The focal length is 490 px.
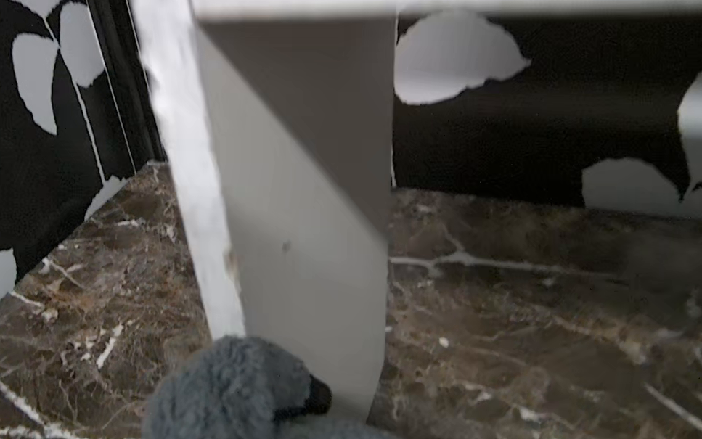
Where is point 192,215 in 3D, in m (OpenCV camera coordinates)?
(-0.033, -0.001, 0.097)

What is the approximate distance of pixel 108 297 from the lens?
368 millimetres

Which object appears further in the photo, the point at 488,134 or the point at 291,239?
the point at 488,134

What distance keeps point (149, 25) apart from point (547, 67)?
1.357 feet

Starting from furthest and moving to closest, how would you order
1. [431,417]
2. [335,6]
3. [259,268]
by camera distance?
[431,417] → [259,268] → [335,6]

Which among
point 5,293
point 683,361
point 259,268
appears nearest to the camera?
point 259,268

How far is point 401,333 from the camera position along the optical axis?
1.138 ft

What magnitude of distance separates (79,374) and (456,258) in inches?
11.60

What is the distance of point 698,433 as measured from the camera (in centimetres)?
29.8

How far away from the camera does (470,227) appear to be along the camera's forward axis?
0.442 metres

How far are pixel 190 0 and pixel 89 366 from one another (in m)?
0.317

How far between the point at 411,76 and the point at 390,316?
0.212 metres

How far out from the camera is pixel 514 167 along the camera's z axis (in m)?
0.490

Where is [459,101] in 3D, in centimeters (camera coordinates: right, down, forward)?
(8.8, -9.6, 46.9)

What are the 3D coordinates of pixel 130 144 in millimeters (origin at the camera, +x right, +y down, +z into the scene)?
(-269, -86, 554)

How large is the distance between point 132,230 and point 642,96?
43.5 centimetres

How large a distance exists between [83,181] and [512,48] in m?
0.429

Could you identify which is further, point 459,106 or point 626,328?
point 459,106

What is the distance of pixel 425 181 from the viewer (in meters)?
0.516

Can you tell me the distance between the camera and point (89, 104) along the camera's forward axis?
48.9 cm

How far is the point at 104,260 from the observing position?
40.7cm

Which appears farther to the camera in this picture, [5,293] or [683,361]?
[5,293]

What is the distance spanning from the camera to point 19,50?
0.398 meters
